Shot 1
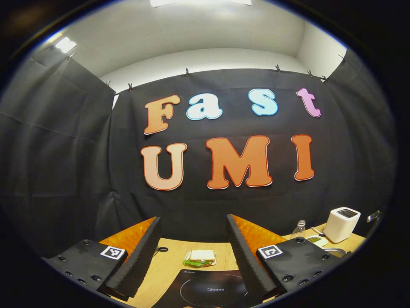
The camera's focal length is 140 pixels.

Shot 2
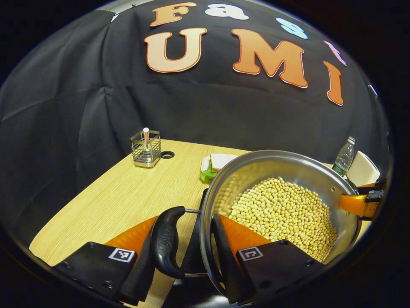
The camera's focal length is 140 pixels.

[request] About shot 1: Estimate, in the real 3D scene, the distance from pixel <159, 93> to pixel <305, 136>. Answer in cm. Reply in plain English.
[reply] roughly 94.3 centimeters
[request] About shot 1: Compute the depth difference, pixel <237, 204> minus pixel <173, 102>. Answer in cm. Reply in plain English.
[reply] Around -12.8 centimeters, I think.
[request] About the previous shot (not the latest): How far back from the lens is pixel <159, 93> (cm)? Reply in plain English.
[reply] Its depth is about 78.8 centimeters.
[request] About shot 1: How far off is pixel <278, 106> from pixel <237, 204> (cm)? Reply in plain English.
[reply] The distance is about 64.2 centimeters.
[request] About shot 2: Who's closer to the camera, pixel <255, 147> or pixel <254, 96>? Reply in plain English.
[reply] The closer one is pixel <254, 96>.
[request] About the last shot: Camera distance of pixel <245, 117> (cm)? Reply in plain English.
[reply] 53.6 centimeters from the camera.
